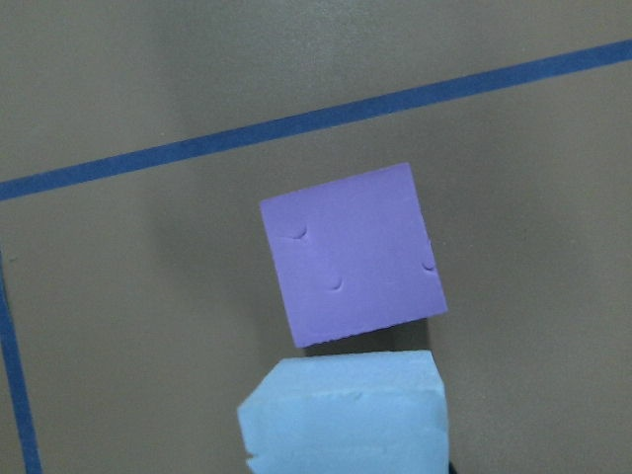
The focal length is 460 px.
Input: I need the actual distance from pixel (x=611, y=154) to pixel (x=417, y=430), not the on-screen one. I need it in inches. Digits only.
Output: 7
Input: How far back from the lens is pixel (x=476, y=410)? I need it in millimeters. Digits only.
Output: 234
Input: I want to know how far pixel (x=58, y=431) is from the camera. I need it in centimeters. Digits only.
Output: 25
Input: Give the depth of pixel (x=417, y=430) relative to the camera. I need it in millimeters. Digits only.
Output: 137
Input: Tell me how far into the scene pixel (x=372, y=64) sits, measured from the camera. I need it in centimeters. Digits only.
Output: 24
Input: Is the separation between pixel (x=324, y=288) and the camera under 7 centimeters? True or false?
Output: false
